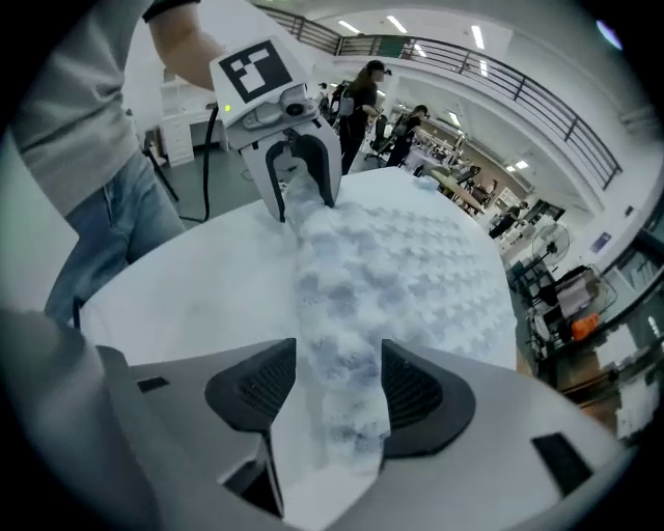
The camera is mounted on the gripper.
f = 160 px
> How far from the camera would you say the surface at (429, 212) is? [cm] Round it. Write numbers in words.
Forty-one centimetres
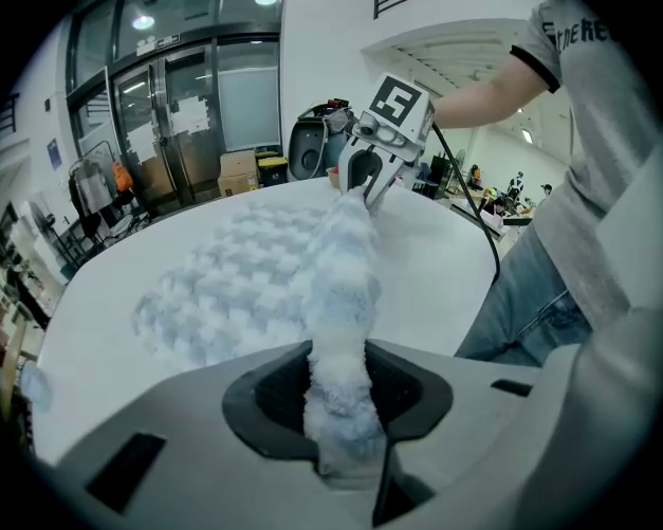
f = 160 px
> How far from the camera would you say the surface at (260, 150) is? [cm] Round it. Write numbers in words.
Two hundred twenty-two centimetres
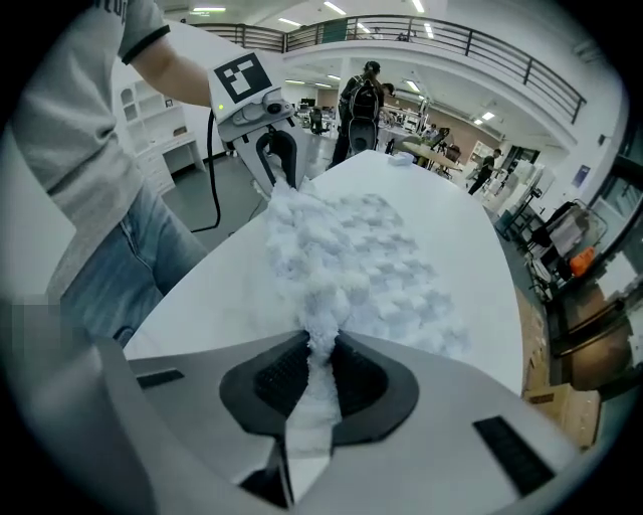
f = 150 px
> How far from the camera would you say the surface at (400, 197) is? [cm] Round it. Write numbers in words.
Thirty-six centimetres
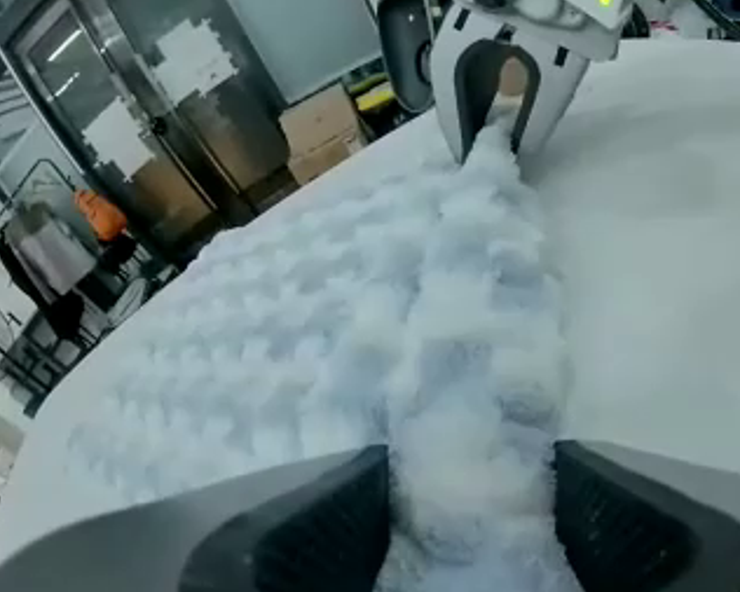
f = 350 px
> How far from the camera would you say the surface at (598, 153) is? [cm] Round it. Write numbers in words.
Twenty-two centimetres
